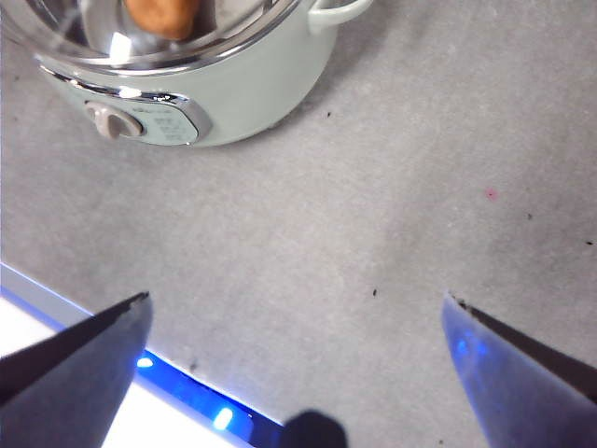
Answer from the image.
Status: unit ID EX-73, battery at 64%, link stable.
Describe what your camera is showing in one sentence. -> A pale green electric pot with a control knob and an orange-brown item in it sits on a speckled grey surface, with two dark gripper fingers at the lower edges and a blue-lit strip at the lower left.
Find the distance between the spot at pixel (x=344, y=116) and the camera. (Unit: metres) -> 0.393
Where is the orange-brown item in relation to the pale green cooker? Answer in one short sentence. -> The orange-brown item is in the pale green cooker.
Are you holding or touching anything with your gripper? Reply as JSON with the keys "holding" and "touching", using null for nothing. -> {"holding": null, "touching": null}
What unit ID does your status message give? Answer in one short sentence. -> The unit ID is EX-73.
